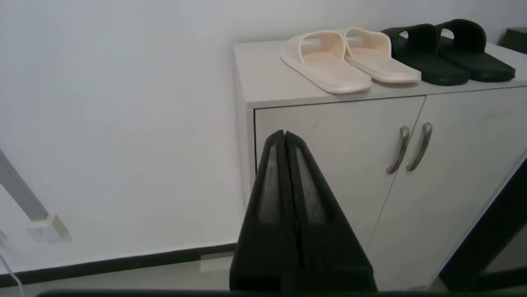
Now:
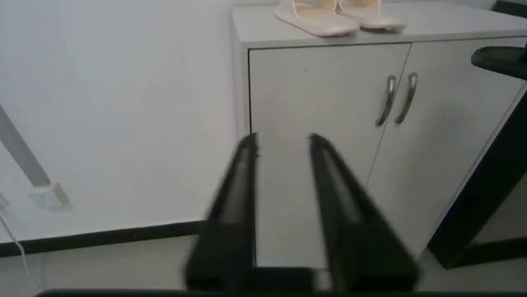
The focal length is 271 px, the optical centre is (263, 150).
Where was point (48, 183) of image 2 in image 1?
[46, 216]
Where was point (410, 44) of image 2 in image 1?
[424, 97]
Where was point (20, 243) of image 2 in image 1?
[15, 275]
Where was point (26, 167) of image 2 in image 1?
[24, 202]
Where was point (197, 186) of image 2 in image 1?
[199, 215]
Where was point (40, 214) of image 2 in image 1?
[39, 245]
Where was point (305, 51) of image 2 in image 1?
[315, 109]
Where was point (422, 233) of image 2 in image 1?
[432, 266]
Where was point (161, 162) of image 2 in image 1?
[163, 193]
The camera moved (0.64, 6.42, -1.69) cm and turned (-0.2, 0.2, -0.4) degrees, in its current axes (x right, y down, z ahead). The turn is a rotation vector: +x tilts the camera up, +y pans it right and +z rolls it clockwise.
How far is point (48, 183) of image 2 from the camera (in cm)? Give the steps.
In image 1: (46, 216)
Lens distortion: small
Without the rotation = (46, 216) rotated by (0.2, -0.2, 0.4) degrees = (44, 214)
Shift in y = 214 - 183 = 31 px
Pixels from centre = 214 - 150 = 64 px
Depth = (focal length * move down - pixels from centre * move ahead) / shift = (271 * 6.42 - 64 * (-1.69)) / 31 = (1739.82 - (-108.16)) / 31 = 1847.98 / 31 = 59.6 cm
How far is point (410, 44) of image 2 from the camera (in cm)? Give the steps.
In image 1: (424, 97)
Lens distortion: small
Without the rotation = (424, 97) rotated by (0.2, -0.2, 0.4) degrees = (423, 97)
Shift in y = 97 - 44 = 53 px
Pixels from centre = 97 - 150 = -53 px
Depth = (focal length * move down - pixels from centre * move ahead) / shift = (271 * 6.42 - (-53) * (-1.69)) / 53 = (1739.82 - 89.57) / 53 = 1650.25 / 53 = 31.1 cm
